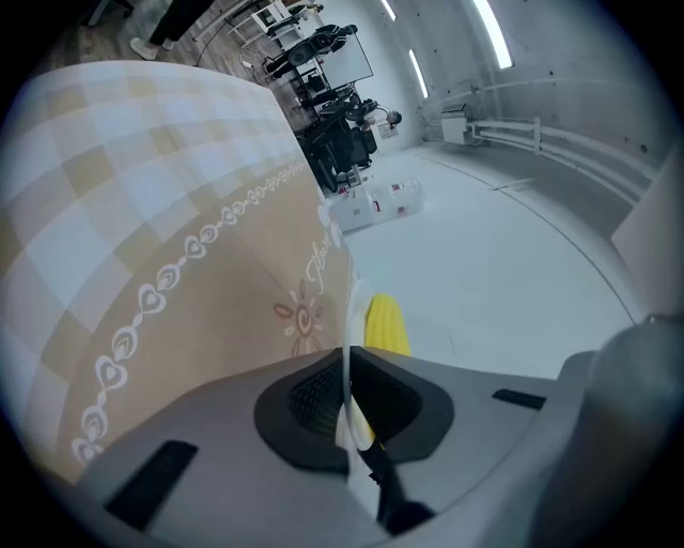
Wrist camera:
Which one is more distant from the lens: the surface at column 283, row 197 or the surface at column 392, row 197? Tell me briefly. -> The surface at column 392, row 197 is deeper.
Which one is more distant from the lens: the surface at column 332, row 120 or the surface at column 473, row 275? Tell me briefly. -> The surface at column 332, row 120 is deeper.
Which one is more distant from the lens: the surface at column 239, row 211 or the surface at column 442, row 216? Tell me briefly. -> The surface at column 442, row 216 is deeper.
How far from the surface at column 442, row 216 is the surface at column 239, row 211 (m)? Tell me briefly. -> approx 1.409 meters
